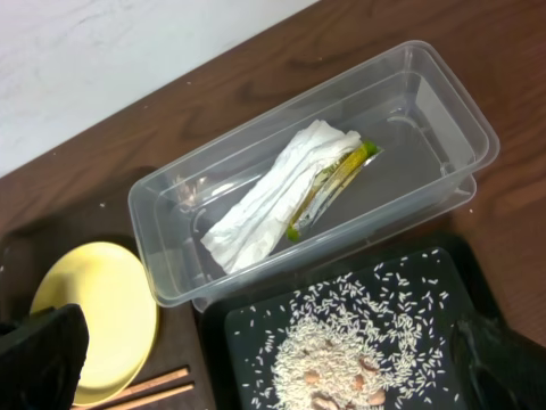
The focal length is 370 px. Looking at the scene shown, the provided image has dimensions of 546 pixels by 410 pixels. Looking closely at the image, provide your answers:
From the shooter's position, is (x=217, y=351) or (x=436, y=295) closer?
(x=436, y=295)

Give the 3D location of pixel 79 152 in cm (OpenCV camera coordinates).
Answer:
(-28.9, -7.9, 53.9)

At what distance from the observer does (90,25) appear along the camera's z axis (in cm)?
40.9

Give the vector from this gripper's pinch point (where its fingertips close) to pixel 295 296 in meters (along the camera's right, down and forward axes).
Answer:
(0.026, 0.063, 0.300)

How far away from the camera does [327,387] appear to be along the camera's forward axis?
36.2cm

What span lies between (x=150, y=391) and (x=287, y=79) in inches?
16.04

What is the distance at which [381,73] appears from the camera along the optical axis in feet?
1.15

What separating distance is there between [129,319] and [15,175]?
31.7 cm

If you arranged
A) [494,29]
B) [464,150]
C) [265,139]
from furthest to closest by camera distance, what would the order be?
1. [494,29]
2. [265,139]
3. [464,150]

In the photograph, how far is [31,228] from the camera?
523 mm

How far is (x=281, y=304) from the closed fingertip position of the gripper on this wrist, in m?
0.31

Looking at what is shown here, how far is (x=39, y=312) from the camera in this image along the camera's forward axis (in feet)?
1.55

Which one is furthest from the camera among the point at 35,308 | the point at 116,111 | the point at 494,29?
the point at 116,111

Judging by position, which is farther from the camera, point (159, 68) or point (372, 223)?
point (159, 68)

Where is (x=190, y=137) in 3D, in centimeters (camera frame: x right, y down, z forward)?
(-11.1, -9.1, 49.1)

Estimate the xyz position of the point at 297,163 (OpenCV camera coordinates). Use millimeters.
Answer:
(26, -44, 392)

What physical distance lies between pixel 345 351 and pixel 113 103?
44.7 centimetres

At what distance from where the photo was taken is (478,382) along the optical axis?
0.08 meters

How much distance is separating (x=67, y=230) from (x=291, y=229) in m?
0.33

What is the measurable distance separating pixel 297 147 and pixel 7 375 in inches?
13.31

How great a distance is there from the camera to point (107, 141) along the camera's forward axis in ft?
1.74

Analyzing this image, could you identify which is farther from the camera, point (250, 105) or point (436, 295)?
point (250, 105)

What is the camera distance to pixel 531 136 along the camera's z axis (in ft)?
1.24

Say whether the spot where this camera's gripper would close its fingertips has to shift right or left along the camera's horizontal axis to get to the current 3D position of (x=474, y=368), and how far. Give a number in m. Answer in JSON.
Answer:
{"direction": "right", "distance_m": 0.047}

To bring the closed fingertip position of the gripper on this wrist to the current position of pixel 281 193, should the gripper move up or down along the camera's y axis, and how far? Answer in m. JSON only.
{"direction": "up", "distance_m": 0.047}

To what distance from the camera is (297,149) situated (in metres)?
0.39

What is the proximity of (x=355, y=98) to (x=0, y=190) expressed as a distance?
55.1 cm
